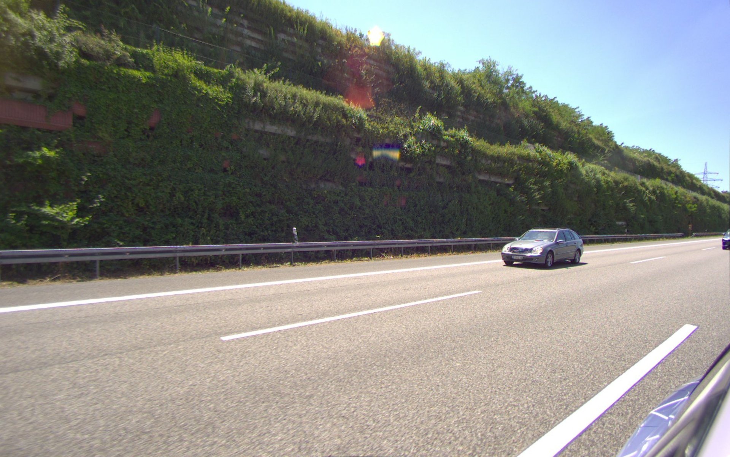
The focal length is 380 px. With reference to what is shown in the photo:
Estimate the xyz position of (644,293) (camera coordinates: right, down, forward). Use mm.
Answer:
(6301, 1478, 8372)

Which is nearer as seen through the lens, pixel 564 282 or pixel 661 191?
pixel 564 282

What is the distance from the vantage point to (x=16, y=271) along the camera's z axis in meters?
10.7

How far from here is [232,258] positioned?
14322mm

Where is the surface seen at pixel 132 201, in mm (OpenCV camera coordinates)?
(-8250, -786, 13672)

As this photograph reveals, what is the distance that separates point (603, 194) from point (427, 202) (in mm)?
31180

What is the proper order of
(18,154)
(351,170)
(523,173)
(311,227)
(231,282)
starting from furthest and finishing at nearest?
(523,173)
(351,170)
(311,227)
(18,154)
(231,282)

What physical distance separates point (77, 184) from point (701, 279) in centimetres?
1935

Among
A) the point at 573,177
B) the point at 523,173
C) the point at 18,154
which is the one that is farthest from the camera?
the point at 573,177

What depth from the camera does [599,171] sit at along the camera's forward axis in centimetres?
4375

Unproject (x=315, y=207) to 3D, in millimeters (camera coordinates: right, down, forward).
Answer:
(-2088, -739, 17778)

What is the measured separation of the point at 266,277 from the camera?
33.6 ft

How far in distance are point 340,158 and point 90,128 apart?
10.6 metres

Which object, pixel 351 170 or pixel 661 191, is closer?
pixel 351 170

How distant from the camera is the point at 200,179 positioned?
1487cm

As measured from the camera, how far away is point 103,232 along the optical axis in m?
12.4

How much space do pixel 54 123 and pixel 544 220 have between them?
33.4 meters

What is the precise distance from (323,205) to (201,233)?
600 cm

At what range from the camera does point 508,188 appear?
29.5 metres

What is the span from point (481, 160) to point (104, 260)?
24468 mm

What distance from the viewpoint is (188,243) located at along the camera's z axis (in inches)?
518

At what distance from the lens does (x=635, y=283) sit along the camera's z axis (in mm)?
9610

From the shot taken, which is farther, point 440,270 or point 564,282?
point 440,270
